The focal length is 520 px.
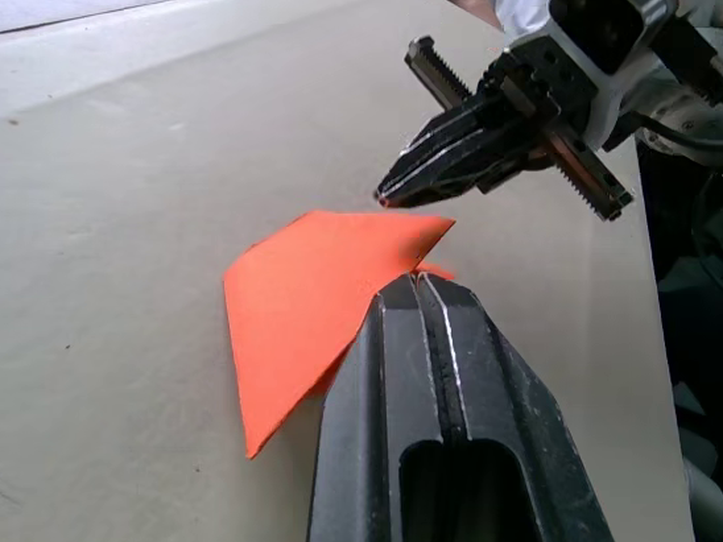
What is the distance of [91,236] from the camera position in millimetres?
211

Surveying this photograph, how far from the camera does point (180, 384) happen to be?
181 millimetres

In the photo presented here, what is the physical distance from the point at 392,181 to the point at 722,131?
222 mm

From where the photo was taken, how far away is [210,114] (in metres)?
0.302

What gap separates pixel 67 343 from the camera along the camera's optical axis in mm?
177

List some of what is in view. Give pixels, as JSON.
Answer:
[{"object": "paper", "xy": [302, 306]}]

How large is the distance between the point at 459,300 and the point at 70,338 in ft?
0.503

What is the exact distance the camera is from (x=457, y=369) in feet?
0.219

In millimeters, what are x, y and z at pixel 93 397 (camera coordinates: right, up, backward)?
(-86, -40, -168)

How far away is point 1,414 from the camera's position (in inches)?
6.12

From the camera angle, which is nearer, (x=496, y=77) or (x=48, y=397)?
(x=48, y=397)

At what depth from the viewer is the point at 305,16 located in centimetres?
45.5

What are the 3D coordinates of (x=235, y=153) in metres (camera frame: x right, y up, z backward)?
(-0.069, 0.065, -0.286)

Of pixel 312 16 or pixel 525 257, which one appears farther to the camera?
pixel 312 16

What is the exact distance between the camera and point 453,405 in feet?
0.209

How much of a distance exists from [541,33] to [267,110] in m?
0.175

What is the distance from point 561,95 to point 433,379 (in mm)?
183
